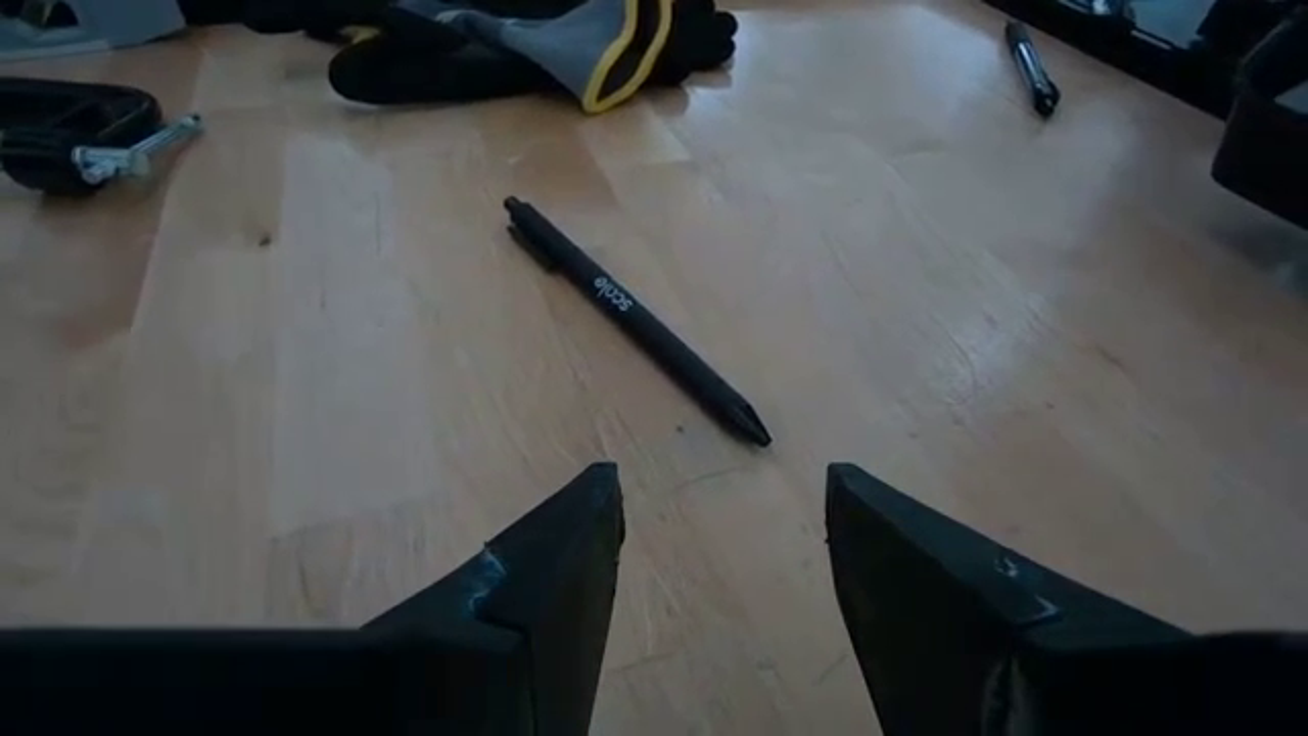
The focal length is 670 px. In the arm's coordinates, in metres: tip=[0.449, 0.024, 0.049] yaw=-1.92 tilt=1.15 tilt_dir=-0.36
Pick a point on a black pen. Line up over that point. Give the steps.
Black pen: at (534, 232)
Spot straight below the gripper: (703, 632)
Error right in the picture ≈ -0.056 m
Error up in the picture ≈ 0.144 m
Picture right, in the arm's axes = (cos(yaw), sin(yaw)) = (cos(-1.92), sin(-1.92)) = (-0.342, -0.940)
Picture up, in the arm's axes = (-sin(yaw), cos(yaw)) = (0.940, -0.342)
Move = error right * picture right + error up * picture up = -0.056 * (-0.342, -0.940) + 0.144 * (0.940, -0.342) = (0.155, 0.003) m
Target = tip + move = (0.449, 0.024) + (0.155, 0.003) = (0.604, 0.027) m
Length of the move = sqrt(0.155^2 + 0.003^2) = 0.155 m
Lined up to begin with (within 0.02 m)? 0.155 >= 0.02, so no
